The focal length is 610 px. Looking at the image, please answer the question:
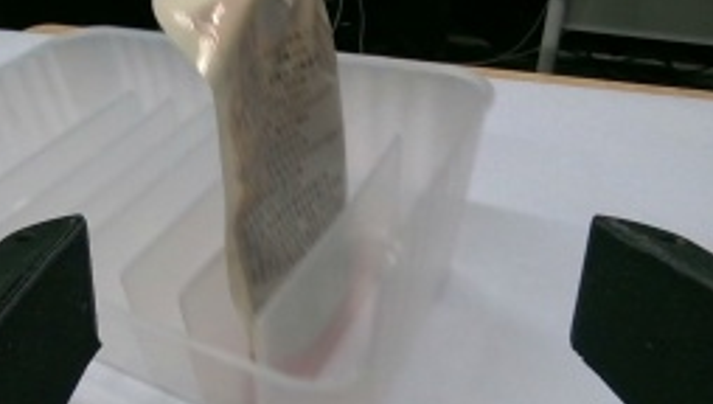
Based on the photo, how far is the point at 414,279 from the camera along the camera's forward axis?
20.5cm

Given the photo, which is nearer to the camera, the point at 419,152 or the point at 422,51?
the point at 419,152

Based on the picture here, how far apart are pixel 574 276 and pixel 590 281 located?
0.659 ft

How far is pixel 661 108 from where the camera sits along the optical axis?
0.419 metres

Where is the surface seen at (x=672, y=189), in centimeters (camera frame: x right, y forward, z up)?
(16.5, 34.5, 0.6)

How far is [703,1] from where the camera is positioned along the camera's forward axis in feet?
5.177

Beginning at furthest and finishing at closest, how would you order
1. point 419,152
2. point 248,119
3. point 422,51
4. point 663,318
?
point 422,51
point 419,152
point 248,119
point 663,318

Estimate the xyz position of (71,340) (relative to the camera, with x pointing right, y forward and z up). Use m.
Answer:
(-0.041, 0.083, -0.020)

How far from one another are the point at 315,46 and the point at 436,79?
0.080 metres

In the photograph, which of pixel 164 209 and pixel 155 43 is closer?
pixel 164 209

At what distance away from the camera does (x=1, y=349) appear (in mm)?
64

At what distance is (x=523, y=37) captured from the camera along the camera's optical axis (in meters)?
1.878

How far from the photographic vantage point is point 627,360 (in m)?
0.093

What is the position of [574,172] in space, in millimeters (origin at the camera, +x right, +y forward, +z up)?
(120, 361, 16)

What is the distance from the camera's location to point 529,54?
1924 mm

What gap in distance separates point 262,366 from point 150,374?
6.7cm

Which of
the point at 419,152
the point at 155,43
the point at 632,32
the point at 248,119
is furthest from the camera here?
the point at 632,32

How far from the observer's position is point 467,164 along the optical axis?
0.775ft

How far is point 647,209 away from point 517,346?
0.402 ft

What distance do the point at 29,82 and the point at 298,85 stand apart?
7.16 inches

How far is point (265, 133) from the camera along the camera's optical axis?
0.594 feet

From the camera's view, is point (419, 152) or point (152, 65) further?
point (152, 65)

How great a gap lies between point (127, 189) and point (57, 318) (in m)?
0.192
